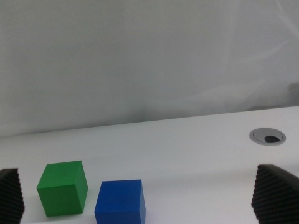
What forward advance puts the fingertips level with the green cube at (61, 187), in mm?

~201 millimetres.

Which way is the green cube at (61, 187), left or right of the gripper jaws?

Left.

